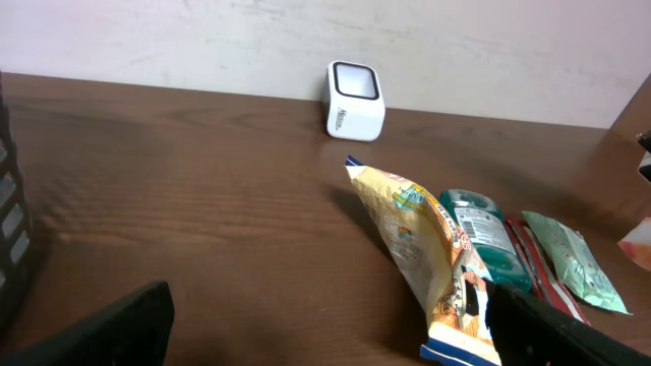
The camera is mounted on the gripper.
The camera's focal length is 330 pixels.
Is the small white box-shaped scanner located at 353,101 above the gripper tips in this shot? yes
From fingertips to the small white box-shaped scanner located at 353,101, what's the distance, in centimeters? 43.4
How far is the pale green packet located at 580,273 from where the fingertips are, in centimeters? 35.3
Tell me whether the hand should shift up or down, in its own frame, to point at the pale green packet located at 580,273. down
